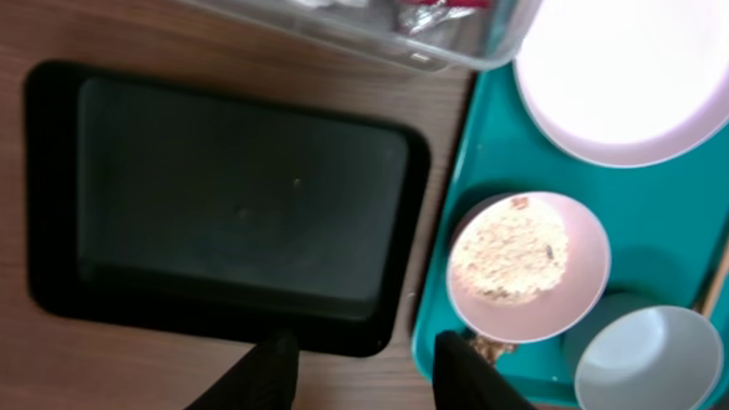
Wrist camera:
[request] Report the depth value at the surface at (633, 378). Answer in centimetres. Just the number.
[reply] 36.5
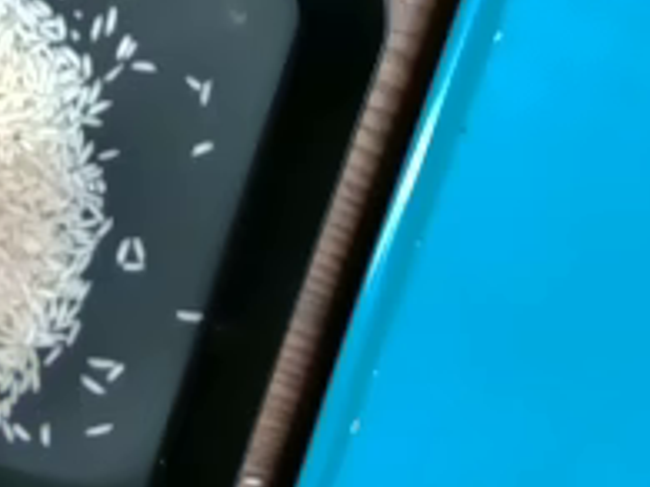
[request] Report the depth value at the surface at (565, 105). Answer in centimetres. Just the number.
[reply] 30.2
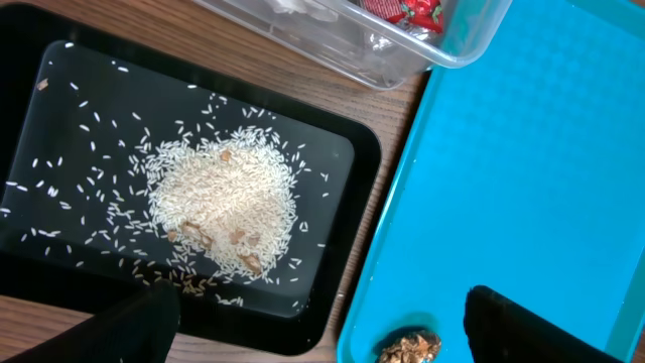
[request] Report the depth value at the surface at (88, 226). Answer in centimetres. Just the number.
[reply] 25.2
